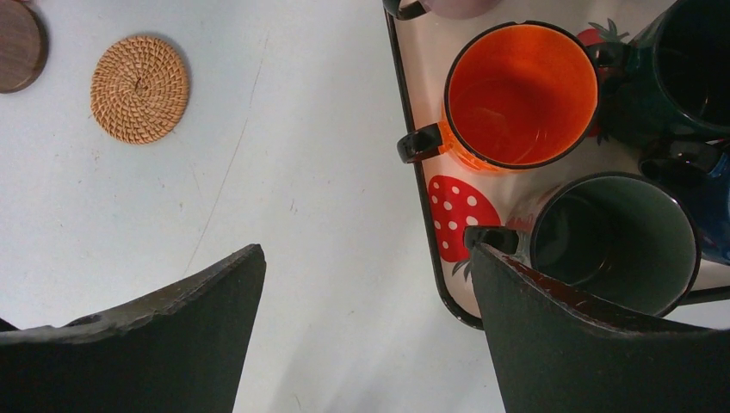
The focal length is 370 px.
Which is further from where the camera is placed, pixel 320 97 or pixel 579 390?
pixel 320 97

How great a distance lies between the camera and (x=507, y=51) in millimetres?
242

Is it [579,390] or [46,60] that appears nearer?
[579,390]

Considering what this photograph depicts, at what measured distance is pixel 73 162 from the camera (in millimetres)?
352

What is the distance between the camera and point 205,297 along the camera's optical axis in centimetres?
9.6

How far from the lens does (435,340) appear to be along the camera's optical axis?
1.018 feet

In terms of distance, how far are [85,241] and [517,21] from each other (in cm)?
43.6

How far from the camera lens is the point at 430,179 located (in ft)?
0.995

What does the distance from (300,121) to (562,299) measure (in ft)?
0.907

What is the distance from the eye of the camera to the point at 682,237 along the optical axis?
211 mm

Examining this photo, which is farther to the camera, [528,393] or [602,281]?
[602,281]

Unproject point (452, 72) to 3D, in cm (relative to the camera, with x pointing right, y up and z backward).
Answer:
(5.0, 8.1, -22.1)

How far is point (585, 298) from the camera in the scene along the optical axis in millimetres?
90

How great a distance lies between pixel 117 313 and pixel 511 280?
99 mm

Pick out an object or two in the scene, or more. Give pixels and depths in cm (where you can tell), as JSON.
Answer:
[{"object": "dark green cup", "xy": [615, 242], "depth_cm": 27.7}, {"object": "navy cup", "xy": [716, 225]}]

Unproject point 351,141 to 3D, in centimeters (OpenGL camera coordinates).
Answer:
(-1.4, 5.7, -31.8)

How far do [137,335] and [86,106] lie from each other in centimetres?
38.0

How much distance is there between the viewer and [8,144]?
360 mm
